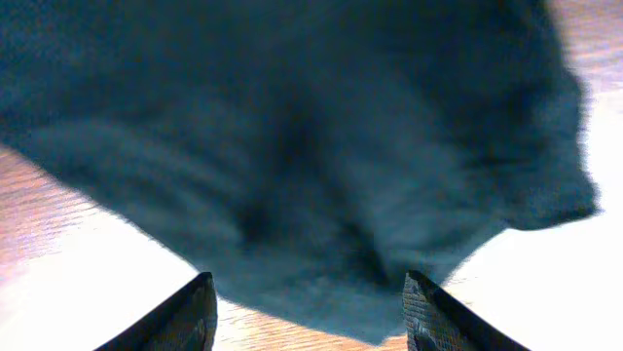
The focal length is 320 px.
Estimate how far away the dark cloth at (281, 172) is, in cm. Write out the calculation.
Actual size ≈ 17.1 cm
Edge pixels: (49, 172), (582, 172)
Apparent size = 582 − 49 = 533 px
Depth = focal length × actual size ÷ apparent size = 320 × 17.1 ÷ 533 = 10.3 cm
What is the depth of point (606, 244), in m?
0.108
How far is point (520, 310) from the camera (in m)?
0.119
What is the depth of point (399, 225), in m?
0.105
